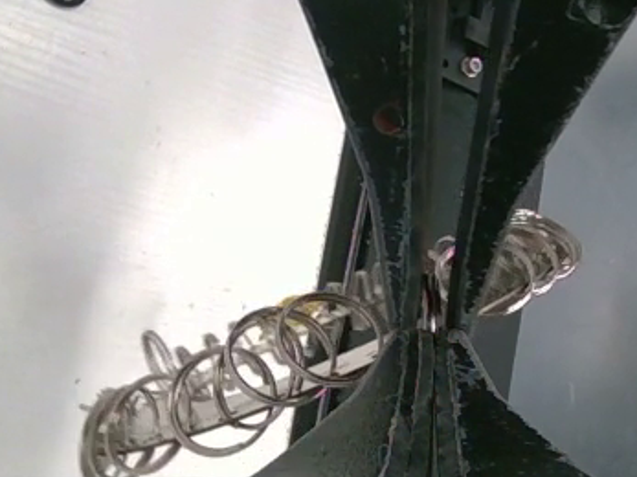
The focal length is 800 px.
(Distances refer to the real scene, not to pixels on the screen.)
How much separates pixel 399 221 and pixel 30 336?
0.312 metres

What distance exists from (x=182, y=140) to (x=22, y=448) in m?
0.170

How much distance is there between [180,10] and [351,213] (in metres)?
0.148

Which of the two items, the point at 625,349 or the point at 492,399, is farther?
the point at 625,349

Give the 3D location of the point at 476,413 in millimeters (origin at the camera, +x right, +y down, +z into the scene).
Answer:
(20, 22, 97)

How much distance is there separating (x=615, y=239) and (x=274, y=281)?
0.285m

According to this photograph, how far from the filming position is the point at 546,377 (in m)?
0.546

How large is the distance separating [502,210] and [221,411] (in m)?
0.077

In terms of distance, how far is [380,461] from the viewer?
0.084 m

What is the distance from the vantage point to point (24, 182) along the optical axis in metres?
0.405

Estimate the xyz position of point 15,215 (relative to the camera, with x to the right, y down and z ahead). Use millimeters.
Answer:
(-140, -11, 402)

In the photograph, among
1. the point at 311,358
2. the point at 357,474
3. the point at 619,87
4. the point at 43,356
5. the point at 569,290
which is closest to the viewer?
the point at 357,474

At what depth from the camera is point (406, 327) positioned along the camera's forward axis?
14.0cm

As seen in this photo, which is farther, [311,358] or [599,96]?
[599,96]

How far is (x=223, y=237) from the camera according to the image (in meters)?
0.446

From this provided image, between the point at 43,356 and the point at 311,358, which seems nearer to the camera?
the point at 311,358

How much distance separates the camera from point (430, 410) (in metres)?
0.101

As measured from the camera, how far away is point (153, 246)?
430 millimetres

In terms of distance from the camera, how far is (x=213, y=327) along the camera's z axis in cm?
44.0

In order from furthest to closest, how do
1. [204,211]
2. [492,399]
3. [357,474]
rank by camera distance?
[204,211] > [492,399] > [357,474]

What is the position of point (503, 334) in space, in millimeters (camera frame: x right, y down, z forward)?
(126, 66, 531)

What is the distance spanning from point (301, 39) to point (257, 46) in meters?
0.029

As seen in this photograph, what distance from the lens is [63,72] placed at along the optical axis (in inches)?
16.37
